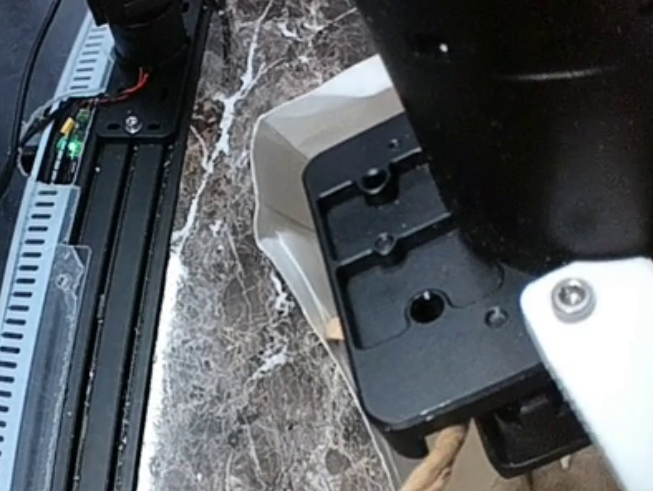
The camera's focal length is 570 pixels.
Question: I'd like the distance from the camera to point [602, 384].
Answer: 6.2 centimeters

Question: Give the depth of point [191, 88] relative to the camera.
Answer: 46.5 centimeters

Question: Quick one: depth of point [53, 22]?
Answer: 49.8 centimeters

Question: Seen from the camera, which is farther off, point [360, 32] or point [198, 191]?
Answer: Point [360, 32]

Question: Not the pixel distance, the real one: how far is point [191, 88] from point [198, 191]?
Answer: 10.4 centimeters

